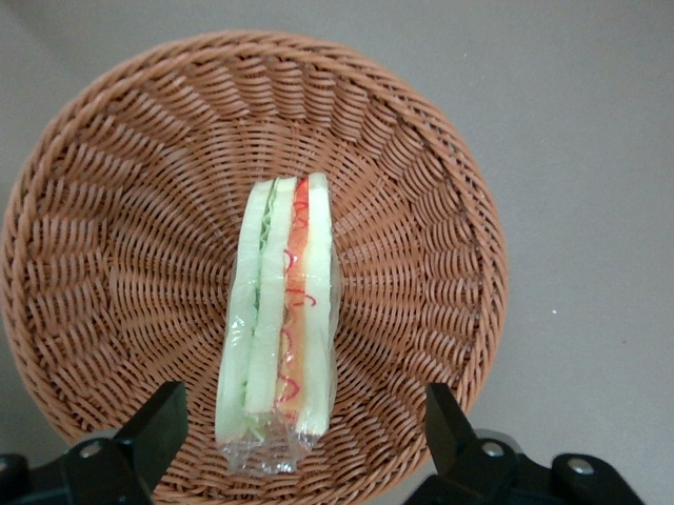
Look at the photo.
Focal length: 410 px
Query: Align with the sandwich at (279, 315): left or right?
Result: Left
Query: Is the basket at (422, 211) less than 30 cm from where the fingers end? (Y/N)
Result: Y
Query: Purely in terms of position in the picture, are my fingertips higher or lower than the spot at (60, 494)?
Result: Higher
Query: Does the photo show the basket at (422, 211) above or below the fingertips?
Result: Above
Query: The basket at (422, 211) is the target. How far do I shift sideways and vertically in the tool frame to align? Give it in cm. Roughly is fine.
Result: Right: 7 cm and up: 6 cm
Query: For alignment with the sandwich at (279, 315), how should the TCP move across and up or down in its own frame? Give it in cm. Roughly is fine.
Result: Left: 2 cm and up: 2 cm
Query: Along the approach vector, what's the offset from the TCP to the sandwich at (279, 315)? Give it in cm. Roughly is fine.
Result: 3 cm
